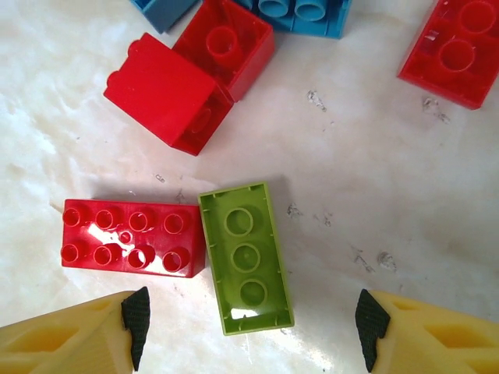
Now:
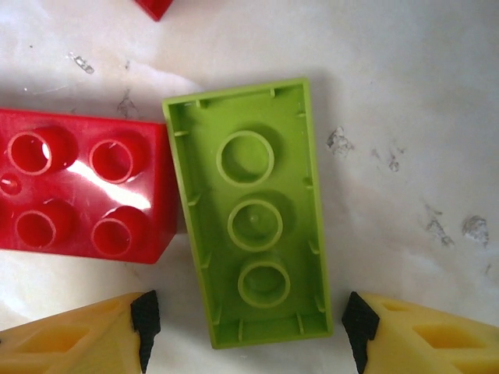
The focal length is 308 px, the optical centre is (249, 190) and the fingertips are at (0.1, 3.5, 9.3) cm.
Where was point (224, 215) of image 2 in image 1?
[229, 252]
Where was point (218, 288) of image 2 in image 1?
[227, 297]
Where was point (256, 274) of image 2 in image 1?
[248, 288]
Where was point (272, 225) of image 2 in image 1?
[255, 258]
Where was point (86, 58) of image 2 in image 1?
[161, 175]
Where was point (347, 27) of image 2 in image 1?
[291, 153]
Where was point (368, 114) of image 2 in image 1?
[308, 195]
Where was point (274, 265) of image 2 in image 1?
[257, 281]
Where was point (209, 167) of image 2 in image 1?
[220, 227]
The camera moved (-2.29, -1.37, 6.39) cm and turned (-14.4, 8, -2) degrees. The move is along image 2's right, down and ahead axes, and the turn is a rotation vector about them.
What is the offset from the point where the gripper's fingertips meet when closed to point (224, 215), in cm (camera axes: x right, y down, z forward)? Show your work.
In image 1: (229, 252)
Lens distortion: small
Corrected for the turn = (229, 252) rotated by (14.4, -8, 2) degrees = (185, 173)
Parallax in y = 173 - 215 = -42 px
Pixels from centre = 173 - 190 = -17 px
Depth = (focal length * move down - pixels from centre * move ahead) / parallax = (308 * (-1.37) - (-17) * 6.39) / (-42) = (-421.96 - (-108.63)) / (-42) = -313.33 / (-42) = 7.5 cm
Right of the camera = (x - centre x) * depth / focal length = (224 - 249) * 7.5 / 308 = -0.6 cm
Down from the camera = (y - centre y) * depth / focal length = (215 - 190) * 7.5 / 308 = 0.6 cm
Offset = (right, down, depth) - fingertips = (-0.6, 0.6, 7.5) - (0.1, 3.5, 9.3) = (-0.7, -2.9, -1.8) cm
If I closed now, would that point be between the fingertips? no
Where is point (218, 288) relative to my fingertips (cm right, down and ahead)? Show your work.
In image 1: (227, 297)
Lens distortion: small
Corrected for the turn = (227, 297) rotated by (14.4, -8, 2) degrees = (183, 215)
Parallax in y = 215 - 288 = -73 px
Pixels from centre = 215 - 190 = 25 px
Depth = (focal length * move down - pixels from centre * move ahead) / parallax = (308 * (-1.37) - 25 * 6.39) / (-73) = (-421.96 - 159.75) / (-73) = -581.71 / (-73) = 8.0 cm
Right of the camera = (x - centre x) * depth / focal length = (218 - 249) * 8.0 / 308 = -0.8 cm
Down from the camera = (y - centre y) * depth / focal length = (288 - 190) * 8.0 / 308 = 2.5 cm
Offset = (right, down, depth) - fingertips = (-0.8, 2.5, 8.0) - (0.1, 3.5, 9.3) = (-0.9, -1.0, -1.3) cm
If I closed now, would that point be between the fingertips? maybe
